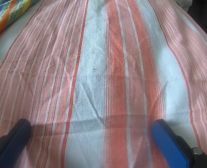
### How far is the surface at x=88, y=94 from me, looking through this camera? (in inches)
4.6

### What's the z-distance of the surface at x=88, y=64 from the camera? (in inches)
5.3

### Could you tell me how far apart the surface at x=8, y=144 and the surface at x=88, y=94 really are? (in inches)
2.9

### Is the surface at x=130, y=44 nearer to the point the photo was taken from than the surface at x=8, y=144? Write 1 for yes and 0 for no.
0

